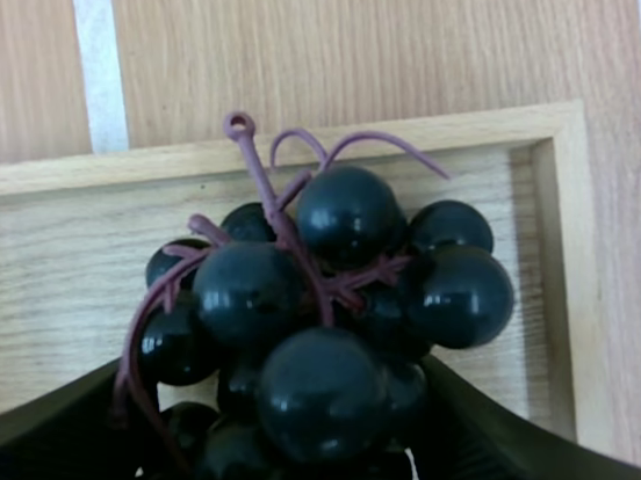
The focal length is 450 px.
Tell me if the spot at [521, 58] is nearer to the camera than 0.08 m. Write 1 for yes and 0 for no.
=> 0
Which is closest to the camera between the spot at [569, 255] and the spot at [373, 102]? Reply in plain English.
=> I'd say the spot at [569, 255].
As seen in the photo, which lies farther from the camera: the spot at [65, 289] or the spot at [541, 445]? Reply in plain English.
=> Looks like the spot at [65, 289].
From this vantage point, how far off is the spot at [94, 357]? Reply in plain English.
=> It's about 0.136 m away.
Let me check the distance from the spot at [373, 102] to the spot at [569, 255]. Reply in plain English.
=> About 0.068 m.
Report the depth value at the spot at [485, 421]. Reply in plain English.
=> Close to 0.074 m.
